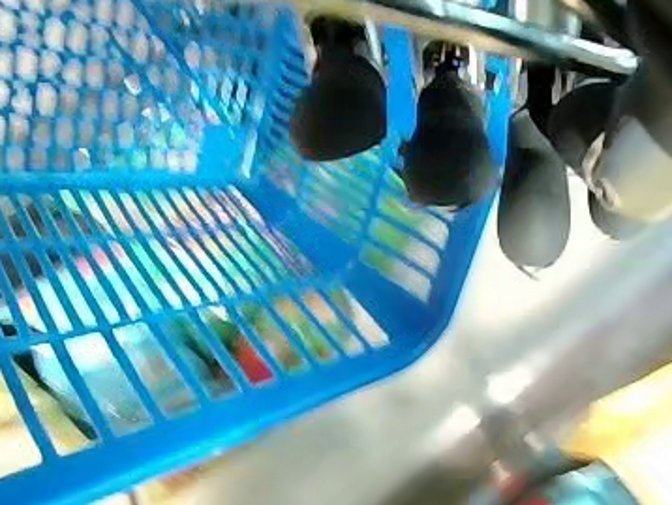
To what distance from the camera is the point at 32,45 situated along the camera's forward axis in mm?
336

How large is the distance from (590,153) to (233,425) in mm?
232

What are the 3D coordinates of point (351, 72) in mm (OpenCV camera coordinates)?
(4, -40, 129)

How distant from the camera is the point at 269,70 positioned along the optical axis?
39.9 centimetres

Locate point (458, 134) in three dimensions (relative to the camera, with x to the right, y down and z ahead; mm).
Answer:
(27, -27, 128)

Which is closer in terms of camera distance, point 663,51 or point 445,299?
point 663,51

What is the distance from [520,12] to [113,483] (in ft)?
0.78

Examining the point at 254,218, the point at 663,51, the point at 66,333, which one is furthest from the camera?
the point at 254,218

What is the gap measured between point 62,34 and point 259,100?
0.12 m

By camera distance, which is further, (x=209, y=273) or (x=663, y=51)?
(x=209, y=273)

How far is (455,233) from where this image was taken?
0.33 meters

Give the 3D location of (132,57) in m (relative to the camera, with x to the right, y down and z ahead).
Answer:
(-0.114, -0.113, 0.360)

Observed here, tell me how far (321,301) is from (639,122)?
0.31 m

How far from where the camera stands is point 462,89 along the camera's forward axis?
135mm

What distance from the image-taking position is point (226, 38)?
0.38 m

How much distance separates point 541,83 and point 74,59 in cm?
30.1

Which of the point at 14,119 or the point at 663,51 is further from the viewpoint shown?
the point at 14,119

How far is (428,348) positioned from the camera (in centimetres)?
34.1

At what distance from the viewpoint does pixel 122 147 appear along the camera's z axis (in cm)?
39.2

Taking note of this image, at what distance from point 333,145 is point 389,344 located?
239mm

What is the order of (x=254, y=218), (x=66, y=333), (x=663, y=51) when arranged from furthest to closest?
(x=254, y=218)
(x=66, y=333)
(x=663, y=51)

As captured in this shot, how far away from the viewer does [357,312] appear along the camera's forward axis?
38.4 cm

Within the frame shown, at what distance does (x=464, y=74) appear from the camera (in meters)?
0.14
